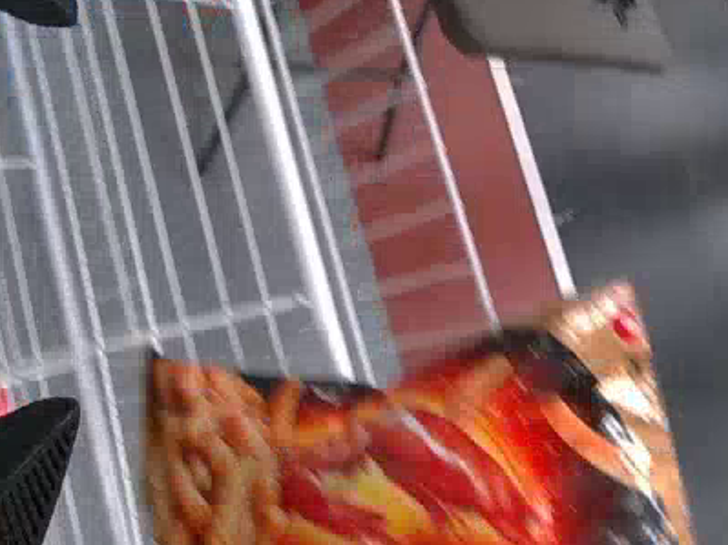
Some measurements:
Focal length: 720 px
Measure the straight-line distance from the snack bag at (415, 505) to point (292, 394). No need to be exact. It comes to 7 cm.
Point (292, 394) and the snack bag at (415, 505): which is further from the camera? Farther: point (292, 394)
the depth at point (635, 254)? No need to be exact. That's 295 cm.
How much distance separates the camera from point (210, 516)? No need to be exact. Estimated at 26 cm.
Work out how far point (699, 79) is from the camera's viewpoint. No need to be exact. 402 cm.
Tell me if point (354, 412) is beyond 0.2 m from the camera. yes
